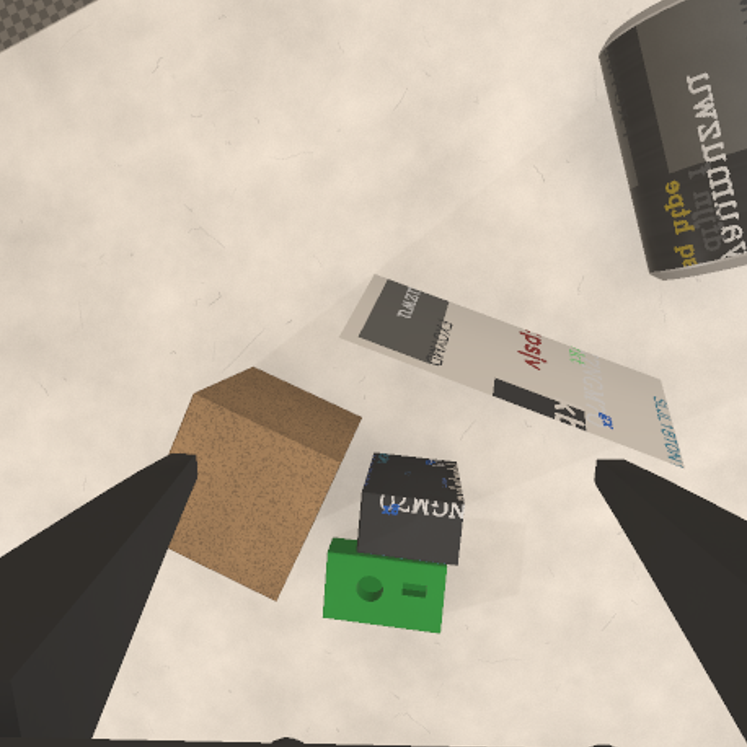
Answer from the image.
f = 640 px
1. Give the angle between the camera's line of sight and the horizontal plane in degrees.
81
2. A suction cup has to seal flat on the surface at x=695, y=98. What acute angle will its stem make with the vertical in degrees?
29
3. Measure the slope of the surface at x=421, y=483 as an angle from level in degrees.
90
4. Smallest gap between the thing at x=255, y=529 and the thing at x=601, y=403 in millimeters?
43
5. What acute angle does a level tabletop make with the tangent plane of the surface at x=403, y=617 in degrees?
0
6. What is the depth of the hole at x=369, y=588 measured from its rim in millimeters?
11
